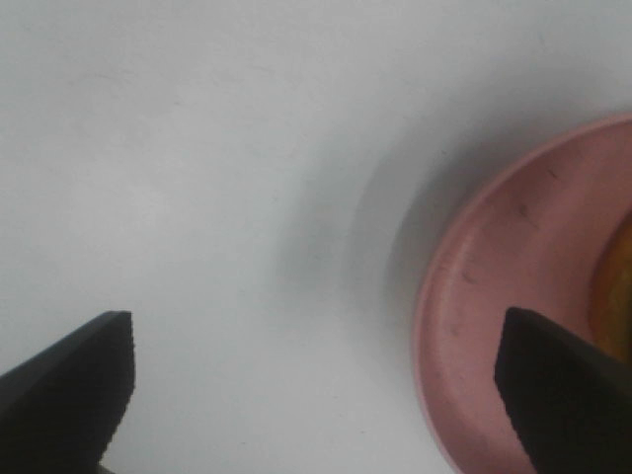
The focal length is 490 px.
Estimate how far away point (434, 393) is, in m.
0.227
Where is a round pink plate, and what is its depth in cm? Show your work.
Position in the image: (494, 297)
Edge pixels: (435, 259), (586, 308)
Apparent size = sqrt((586 - 435)^2 + (308 - 259)^2) = 159 px
Real size ≈ 7.6 cm
Distance = focal length * real size / apparent size = 490 * 7.6 / 159 = 23.4 cm
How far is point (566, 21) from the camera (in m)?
0.214
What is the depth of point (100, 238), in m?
0.215
